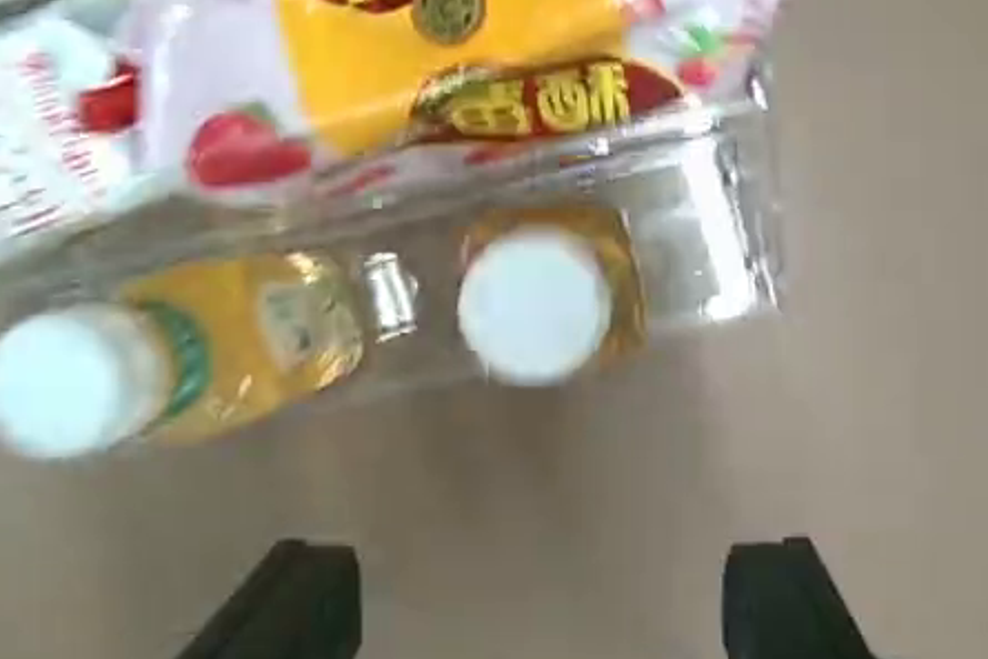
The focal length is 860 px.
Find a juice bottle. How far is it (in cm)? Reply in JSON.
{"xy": [203, 347], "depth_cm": 27.3}
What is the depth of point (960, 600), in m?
0.386
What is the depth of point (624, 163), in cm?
38.1
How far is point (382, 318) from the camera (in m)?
0.389
